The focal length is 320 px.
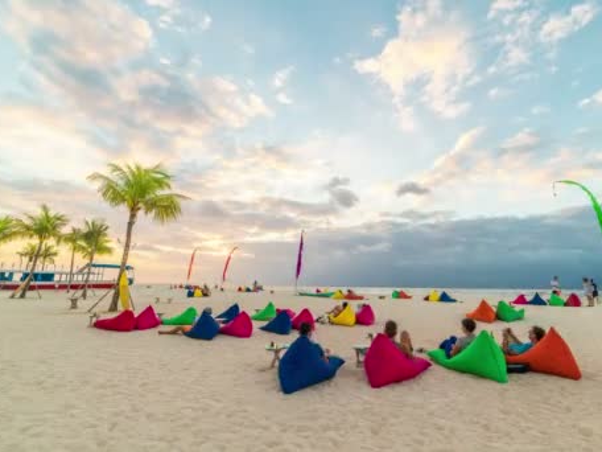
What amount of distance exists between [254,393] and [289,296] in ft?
102

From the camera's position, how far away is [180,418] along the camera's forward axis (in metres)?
5.16

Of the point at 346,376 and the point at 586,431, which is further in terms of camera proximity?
the point at 346,376

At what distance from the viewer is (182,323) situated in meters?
14.1

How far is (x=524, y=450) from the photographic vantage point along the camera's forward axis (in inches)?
155

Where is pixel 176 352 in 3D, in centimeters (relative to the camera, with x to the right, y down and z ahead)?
(-357, 370, 957)

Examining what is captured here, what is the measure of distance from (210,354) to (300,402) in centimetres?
440

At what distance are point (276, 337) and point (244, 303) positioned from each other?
54.6ft

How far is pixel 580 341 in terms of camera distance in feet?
33.8

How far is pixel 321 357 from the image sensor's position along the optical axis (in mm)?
6828

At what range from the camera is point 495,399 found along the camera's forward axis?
5.66m

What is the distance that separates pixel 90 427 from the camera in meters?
4.83

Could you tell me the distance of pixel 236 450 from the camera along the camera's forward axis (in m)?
4.15

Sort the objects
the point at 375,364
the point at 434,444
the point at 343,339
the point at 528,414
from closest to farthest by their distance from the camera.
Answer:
the point at 434,444 → the point at 528,414 → the point at 375,364 → the point at 343,339

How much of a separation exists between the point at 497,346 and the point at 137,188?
58.8ft

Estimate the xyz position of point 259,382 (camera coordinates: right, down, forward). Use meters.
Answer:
(-0.85, 3.39, 6.90)

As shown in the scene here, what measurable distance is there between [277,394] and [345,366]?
2.45m

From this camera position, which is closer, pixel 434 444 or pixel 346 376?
pixel 434 444

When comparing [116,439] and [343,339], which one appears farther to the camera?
[343,339]

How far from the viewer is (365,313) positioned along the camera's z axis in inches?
619

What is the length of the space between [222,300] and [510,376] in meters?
27.0

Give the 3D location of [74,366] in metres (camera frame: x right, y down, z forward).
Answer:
(-5.21, 3.30, 7.87)

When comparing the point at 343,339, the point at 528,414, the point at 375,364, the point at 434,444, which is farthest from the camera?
the point at 343,339
